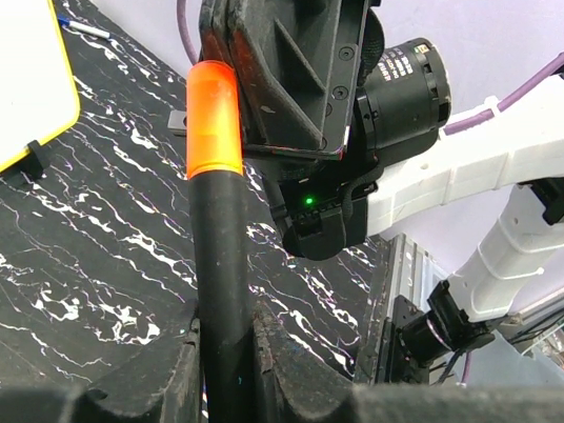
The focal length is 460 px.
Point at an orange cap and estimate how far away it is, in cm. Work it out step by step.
Location: (213, 95)
Edges: (187, 120), (238, 118)
Apparent size = √((238 − 187)² + (120 − 118)²) = 51 px
Actual size ≈ 1.5 cm
Depth = focal length × actual size ÷ apparent size = 460 × 1.5 ÷ 51 = 13.5 cm
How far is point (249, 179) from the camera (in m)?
0.73
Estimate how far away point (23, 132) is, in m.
0.47
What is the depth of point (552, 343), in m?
0.92
